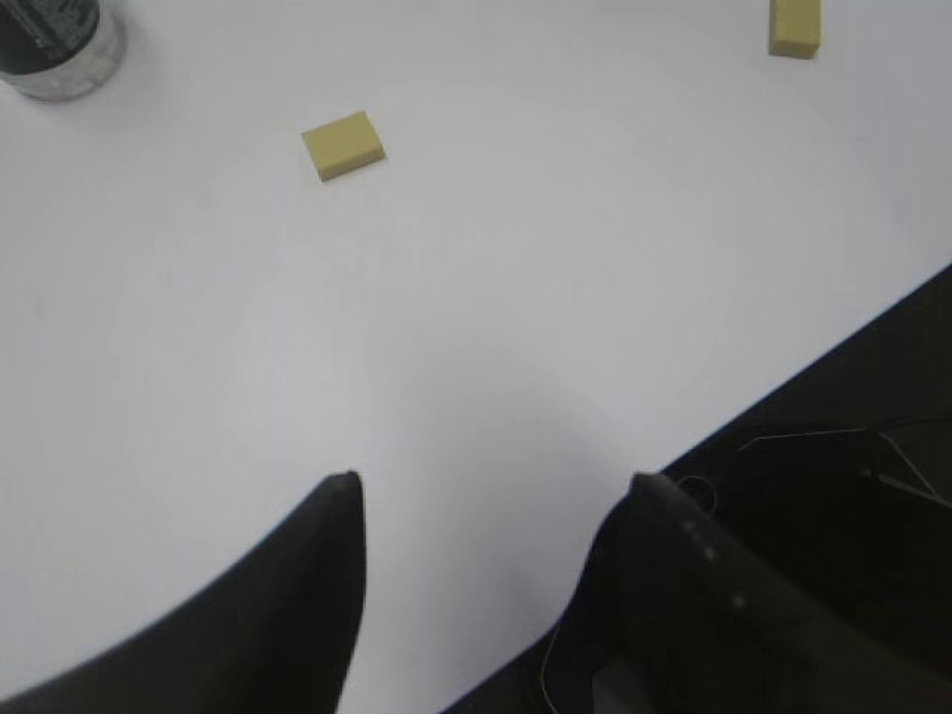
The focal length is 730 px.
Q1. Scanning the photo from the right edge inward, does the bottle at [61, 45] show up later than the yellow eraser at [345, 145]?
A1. yes

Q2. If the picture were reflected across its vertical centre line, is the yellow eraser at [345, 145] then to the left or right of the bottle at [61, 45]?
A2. left

